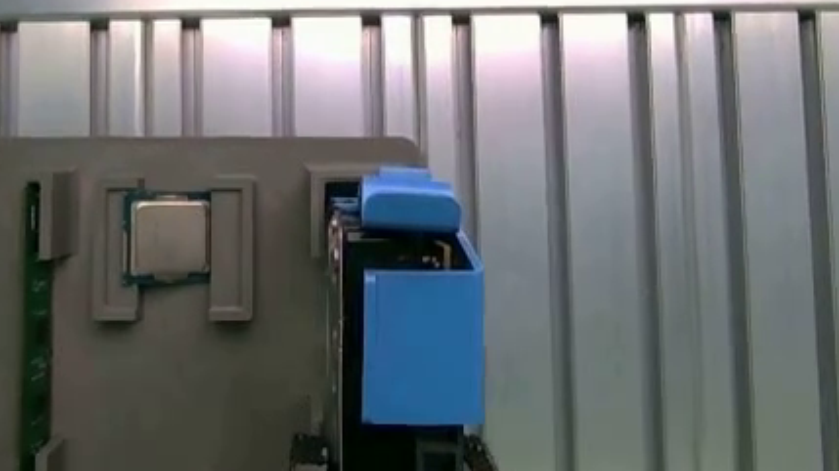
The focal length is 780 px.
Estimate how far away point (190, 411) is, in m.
0.321
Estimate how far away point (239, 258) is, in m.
0.318
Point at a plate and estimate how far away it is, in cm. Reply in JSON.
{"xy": [229, 411], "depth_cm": 32.1}
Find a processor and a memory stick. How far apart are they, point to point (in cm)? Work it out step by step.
Processor: pixel (171, 233), depth ≈ 31.5 cm
Memory stick: pixel (32, 341), depth ≈ 30.2 cm
Difference across the image ≈ 6.6 cm
Depth difference = 31.5 - 30.2 = 1.3 cm
Straight-line distance = √(difference across the image² + depth difference²) = √(6.6² + 1.3²) = 6.7 cm
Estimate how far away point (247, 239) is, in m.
0.318
